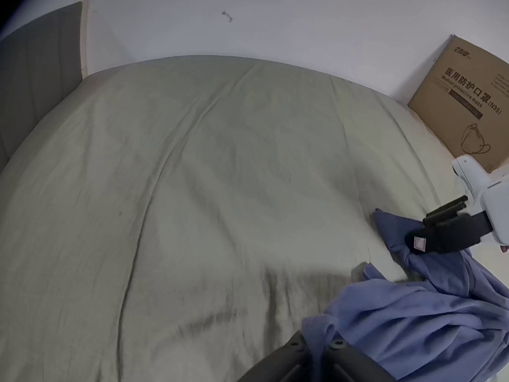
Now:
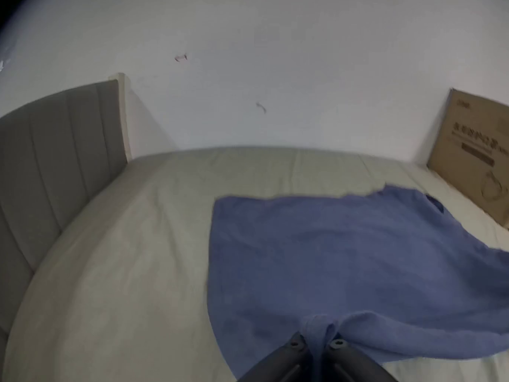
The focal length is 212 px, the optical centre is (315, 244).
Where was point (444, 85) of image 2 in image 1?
[445, 30]
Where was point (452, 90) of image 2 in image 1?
[452, 37]
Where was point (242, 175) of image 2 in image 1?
[184, 80]
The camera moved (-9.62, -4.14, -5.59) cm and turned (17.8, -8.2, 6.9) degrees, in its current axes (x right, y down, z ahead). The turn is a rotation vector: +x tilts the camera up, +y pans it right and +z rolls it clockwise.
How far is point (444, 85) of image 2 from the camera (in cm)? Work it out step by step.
Match in image 1: (445, 30)
Lens distortion: too large to triangulate
Depth ≈ 75.7 cm
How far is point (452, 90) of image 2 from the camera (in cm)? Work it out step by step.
Match in image 1: (452, 37)
Lens distortion: too large to triangulate
Depth ≈ 77.6 cm
